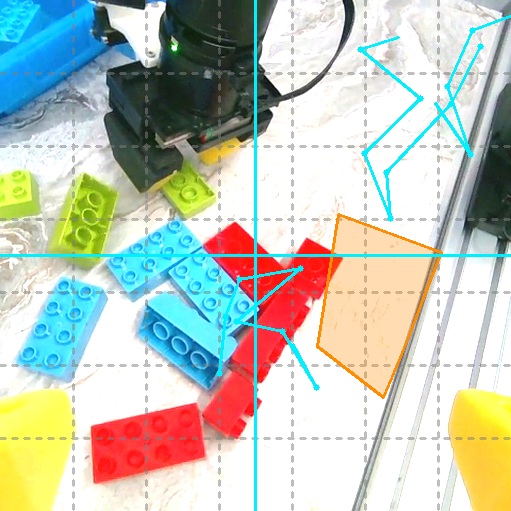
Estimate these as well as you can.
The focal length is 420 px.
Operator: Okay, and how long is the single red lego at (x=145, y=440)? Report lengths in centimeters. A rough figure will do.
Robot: About 6 cm.
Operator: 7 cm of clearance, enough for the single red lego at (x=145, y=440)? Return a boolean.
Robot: True
